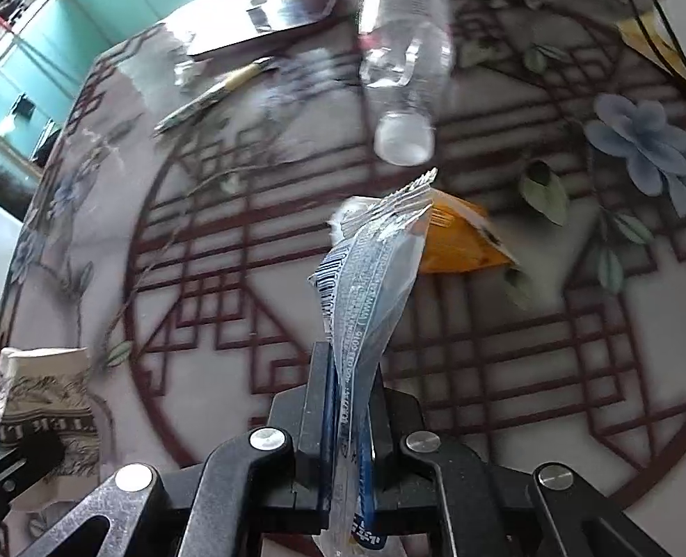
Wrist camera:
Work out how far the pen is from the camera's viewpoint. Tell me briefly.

Depth: 359 millimetres.

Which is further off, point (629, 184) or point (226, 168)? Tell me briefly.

Point (226, 168).

